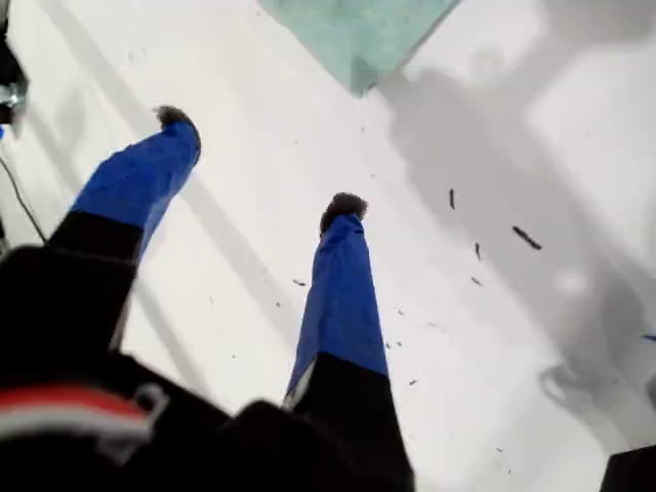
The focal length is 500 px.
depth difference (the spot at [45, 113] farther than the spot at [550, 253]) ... 28 cm
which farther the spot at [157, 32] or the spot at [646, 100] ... The spot at [157, 32]
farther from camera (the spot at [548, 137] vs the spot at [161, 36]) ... The spot at [161, 36]
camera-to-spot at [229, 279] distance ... 39 cm
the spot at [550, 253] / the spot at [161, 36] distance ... 29 cm
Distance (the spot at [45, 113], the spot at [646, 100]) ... 50 cm
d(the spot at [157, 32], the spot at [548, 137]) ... 27 cm
